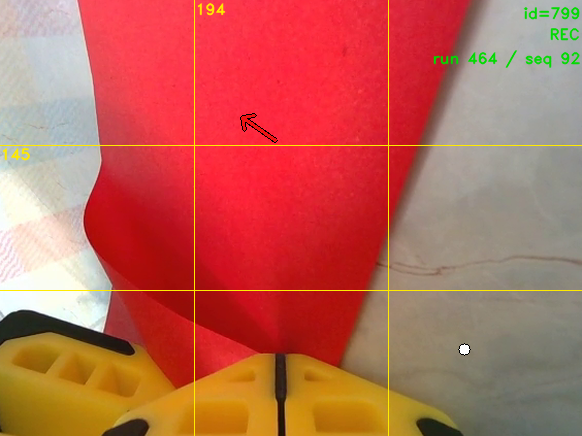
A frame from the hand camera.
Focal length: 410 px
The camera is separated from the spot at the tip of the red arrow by 3.0 inches.
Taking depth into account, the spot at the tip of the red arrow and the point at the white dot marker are 2.2 inches apart.
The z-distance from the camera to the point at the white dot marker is 2.5 inches.
